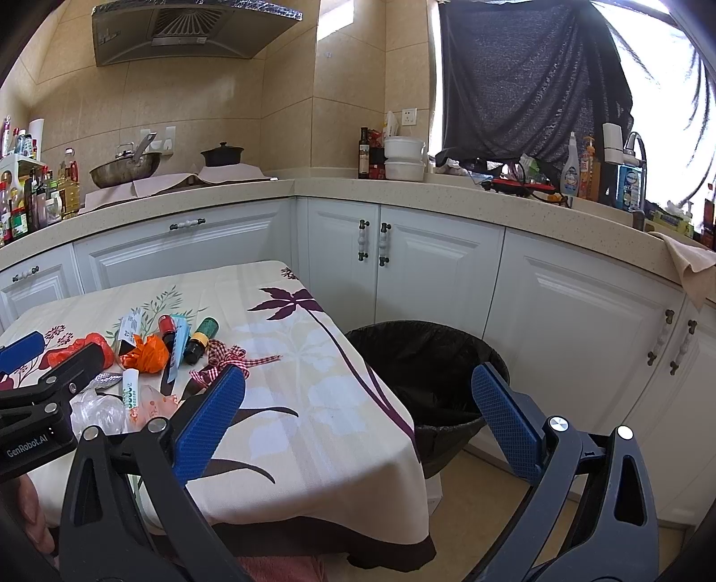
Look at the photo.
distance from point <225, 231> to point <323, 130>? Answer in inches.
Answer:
23.2 inches
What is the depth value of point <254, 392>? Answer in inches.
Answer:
9.3 inches
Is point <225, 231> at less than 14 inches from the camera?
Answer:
nope
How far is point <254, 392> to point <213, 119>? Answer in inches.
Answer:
55.4 inches
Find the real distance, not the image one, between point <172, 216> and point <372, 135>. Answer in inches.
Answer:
34.1 inches
